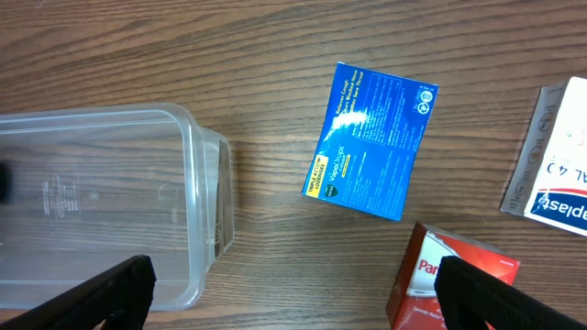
Relative to the red box at [415, 314], is the camera's pointing error a rightward one?
(A) yes (B) no

B

Would the white box at [545, 197] appear on the right or left if this photo were shown mirrored?
(A) left (B) right

A

If the image were mirrored left to right before planning, on which side, left or right, would the red box at [415, 314] appear?
(A) right (B) left

B

Would someone who claims the white box at [545, 197] lies right of the image centre be mistaken?
(A) no (B) yes

A

